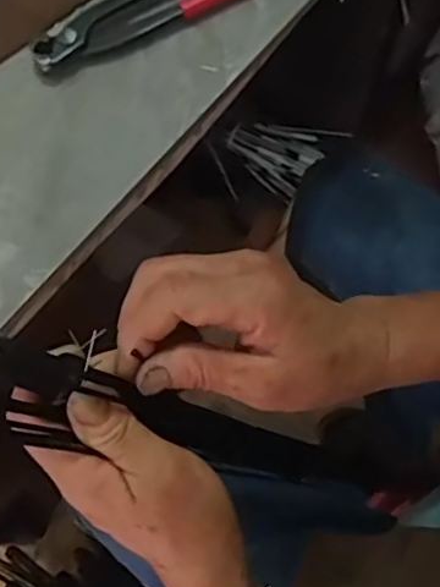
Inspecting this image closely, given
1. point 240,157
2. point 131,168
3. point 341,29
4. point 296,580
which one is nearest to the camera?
point 131,168

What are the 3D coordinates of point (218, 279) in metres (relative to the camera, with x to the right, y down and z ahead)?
(-0.001, -0.006, 0.301)

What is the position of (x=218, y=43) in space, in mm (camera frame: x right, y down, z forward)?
(-1, -166, 470)

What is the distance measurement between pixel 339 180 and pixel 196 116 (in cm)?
24.1

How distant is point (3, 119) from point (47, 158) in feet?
0.136

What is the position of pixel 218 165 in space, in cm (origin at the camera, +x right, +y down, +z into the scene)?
(-0.3, -23.5, 129.2)

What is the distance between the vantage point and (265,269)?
0.306 m

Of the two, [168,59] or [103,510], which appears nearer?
[103,510]

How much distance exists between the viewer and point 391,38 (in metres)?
1.089

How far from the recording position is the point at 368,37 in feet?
3.575

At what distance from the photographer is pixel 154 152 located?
1.447 ft

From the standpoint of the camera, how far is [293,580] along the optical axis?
1.694 ft

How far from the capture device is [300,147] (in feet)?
4.149

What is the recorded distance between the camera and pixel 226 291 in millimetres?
296

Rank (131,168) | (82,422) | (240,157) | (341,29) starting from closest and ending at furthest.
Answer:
(82,422), (131,168), (341,29), (240,157)

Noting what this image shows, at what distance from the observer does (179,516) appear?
30.2 cm

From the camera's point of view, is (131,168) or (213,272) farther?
(131,168)

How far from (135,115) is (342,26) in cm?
73.6

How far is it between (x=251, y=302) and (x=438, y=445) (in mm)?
329

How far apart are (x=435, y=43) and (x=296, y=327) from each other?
0.976 meters

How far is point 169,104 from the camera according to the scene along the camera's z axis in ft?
1.494

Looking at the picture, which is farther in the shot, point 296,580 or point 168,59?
point 296,580

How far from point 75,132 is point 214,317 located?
212mm
